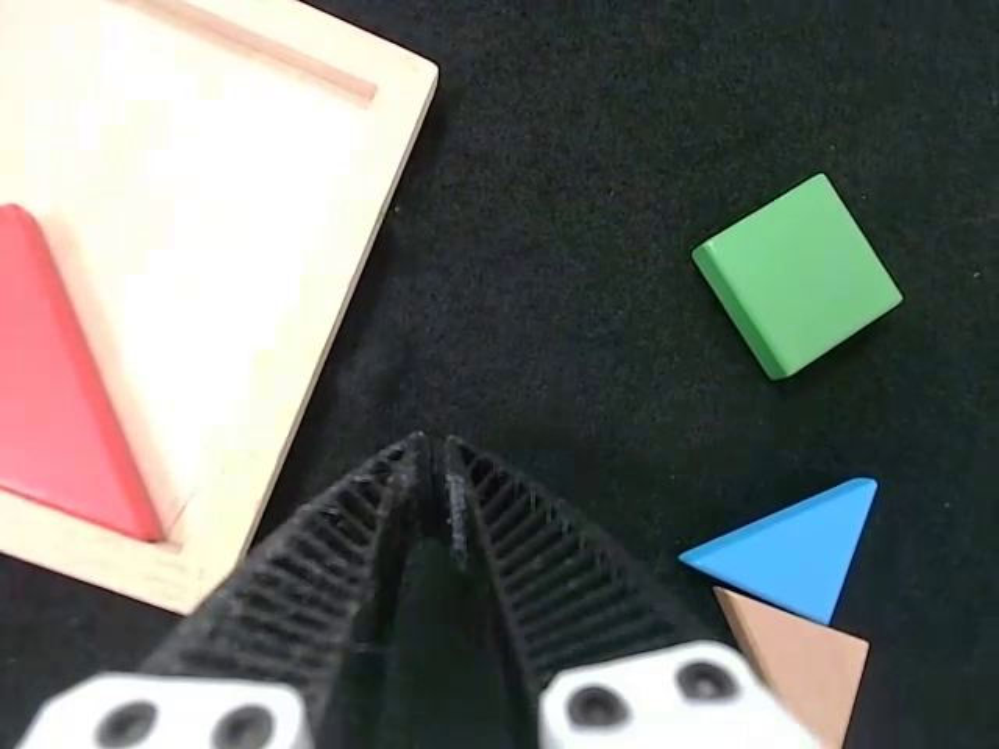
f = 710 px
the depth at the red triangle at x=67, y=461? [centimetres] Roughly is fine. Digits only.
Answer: 13
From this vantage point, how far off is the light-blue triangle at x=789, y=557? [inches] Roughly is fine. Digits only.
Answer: 6
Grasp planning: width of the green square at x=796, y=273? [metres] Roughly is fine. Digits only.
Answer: 0.04
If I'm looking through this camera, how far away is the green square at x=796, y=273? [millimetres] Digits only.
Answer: 162
